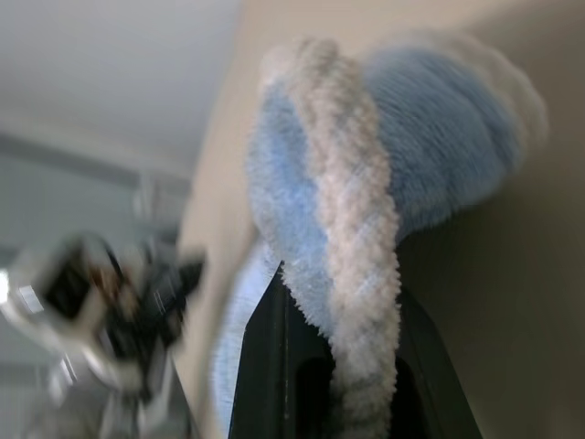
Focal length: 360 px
Give the 3D distance separating the white piped edging at <352, 230> and point <295, 197>. Tell me briefly.
As the crow flies, the white piped edging at <352, 230> to point <295, 197> is 14mm.
Give the 3D distance separating point <331, 390> and point <128, 375>. Tell me briefly.
As the crow flies, point <331, 390> to point <128, 375> is 245mm.
Give the 3D distance separating point <442, 87> and point <459, 173>. Tell me briefly.
As the crow flies, point <442, 87> to point <459, 173> is 20mm.
Give the 3D distance separating point <317, 240> and point <414, 155>. Tell me briefly.
As the crow flies, point <317, 240> to point <414, 155> is 29mm.
what is distance of the white piped edging at <352, 230> to the camera
Tell me briefly.
Measured from the camera, the white piped edging at <352, 230> is 58mm away.
Please verify whether the lens is less than 100mm from point <414, 155>. Answer yes or no.
yes
